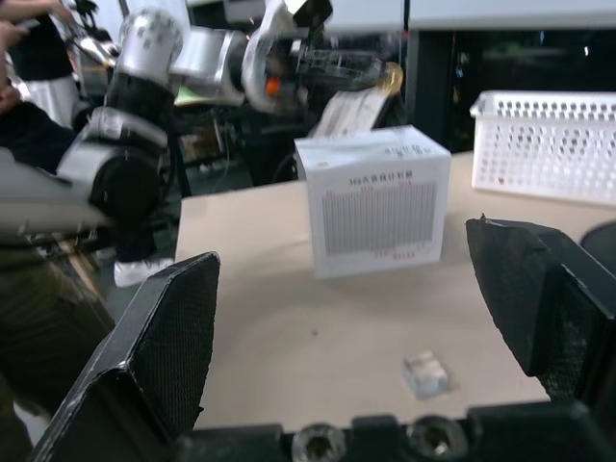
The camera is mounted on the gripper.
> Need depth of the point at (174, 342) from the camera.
7.1 cm.
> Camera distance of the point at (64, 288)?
67.4 cm.
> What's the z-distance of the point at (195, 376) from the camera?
7.9 cm.
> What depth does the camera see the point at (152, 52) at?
33.9 cm.
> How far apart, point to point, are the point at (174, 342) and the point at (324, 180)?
35.3 cm.
